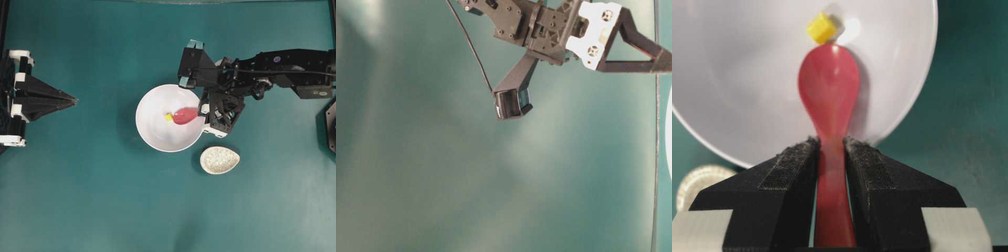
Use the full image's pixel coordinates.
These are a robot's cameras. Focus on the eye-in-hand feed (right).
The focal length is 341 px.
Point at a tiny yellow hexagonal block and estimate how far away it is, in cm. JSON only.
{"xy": [821, 27], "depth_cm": 20.9}
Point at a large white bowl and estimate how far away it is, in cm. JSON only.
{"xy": [735, 79], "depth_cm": 21.8}
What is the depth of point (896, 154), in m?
0.239
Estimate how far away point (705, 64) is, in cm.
21.0
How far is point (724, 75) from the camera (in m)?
0.216
